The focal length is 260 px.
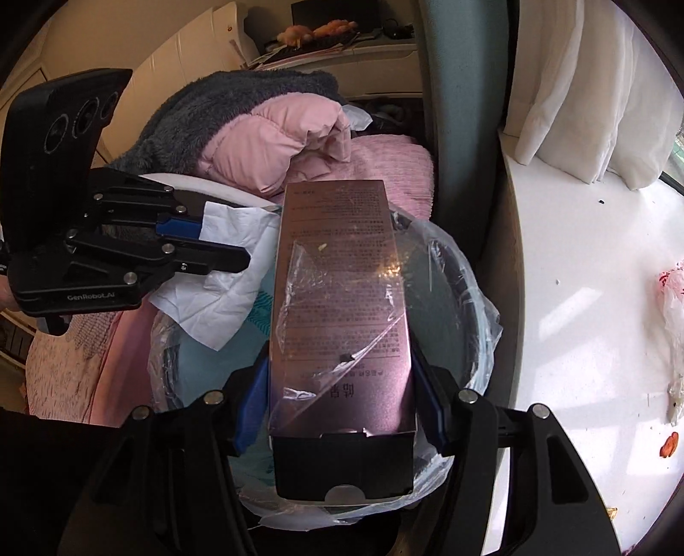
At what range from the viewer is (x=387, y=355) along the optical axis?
101mm

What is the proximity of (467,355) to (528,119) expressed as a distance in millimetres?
386

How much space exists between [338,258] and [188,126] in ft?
1.095

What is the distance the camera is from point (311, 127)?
258 millimetres

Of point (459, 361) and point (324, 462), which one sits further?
point (459, 361)

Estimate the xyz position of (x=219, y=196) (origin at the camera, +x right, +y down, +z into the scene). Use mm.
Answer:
(-136, -98, 264)

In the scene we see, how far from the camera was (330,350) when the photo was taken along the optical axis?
4.04 inches

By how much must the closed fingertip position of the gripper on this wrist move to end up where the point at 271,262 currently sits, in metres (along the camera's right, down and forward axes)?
(-0.043, -0.049, 0.029)

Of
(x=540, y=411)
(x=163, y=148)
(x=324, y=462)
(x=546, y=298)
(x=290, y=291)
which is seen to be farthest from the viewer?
(x=163, y=148)

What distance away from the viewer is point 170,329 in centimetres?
18.8

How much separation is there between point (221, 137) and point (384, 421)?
1.216 ft

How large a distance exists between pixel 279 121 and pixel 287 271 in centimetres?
24.6

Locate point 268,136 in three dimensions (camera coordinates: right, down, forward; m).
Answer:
(-0.084, -0.174, 0.268)

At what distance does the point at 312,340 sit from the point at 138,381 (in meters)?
0.811

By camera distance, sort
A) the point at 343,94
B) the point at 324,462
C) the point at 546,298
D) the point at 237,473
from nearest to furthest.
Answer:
the point at 324,462 < the point at 237,473 < the point at 546,298 < the point at 343,94

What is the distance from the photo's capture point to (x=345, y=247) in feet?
0.407

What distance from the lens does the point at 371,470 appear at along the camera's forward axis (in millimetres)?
82

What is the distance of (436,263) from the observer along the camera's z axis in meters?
0.168

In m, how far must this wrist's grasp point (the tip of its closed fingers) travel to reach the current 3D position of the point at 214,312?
0.079

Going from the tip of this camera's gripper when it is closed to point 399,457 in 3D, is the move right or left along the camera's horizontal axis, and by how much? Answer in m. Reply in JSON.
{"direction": "right", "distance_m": 0.022}

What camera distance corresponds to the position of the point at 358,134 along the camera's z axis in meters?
0.452

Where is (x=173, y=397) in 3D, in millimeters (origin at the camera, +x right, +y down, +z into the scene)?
(-131, 90, 162)

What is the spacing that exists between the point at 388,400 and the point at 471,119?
461 millimetres

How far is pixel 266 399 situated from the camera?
0.095m

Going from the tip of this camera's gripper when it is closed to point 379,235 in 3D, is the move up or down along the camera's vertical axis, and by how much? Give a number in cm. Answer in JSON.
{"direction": "up", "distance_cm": 6.0}

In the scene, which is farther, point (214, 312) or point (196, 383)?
point (196, 383)

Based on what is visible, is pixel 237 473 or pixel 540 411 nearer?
pixel 540 411
